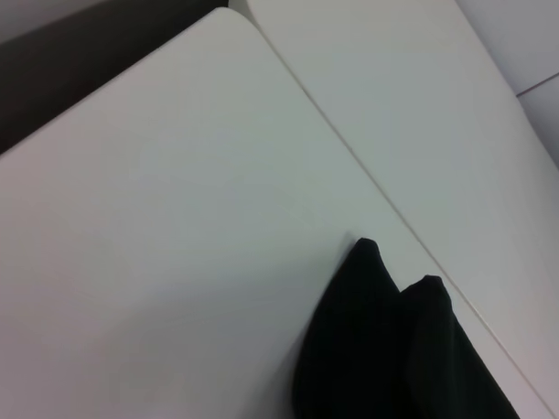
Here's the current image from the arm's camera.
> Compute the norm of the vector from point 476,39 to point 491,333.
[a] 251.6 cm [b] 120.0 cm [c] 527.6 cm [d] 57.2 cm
[d]
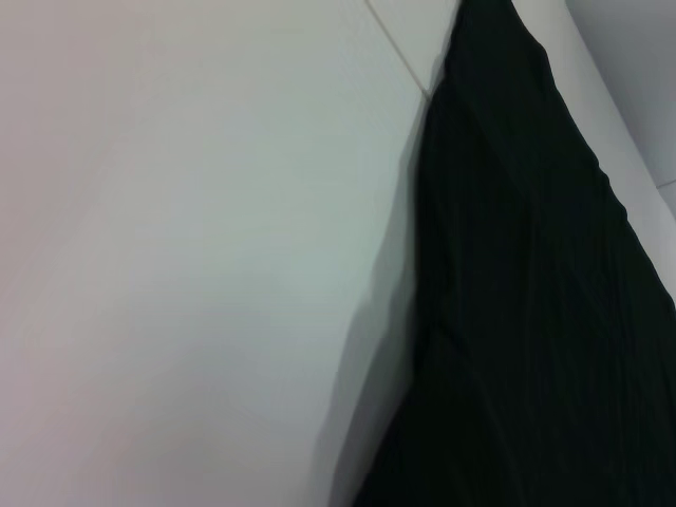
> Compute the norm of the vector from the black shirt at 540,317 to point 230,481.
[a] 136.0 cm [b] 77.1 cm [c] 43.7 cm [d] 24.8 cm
[d]
